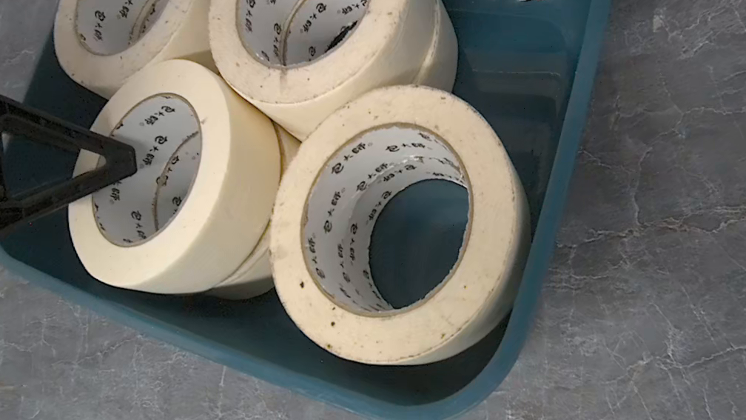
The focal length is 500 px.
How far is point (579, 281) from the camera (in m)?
0.26
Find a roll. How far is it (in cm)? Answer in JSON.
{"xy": [403, 135], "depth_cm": 22.8}
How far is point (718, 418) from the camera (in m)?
0.23
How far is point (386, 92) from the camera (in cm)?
22.6
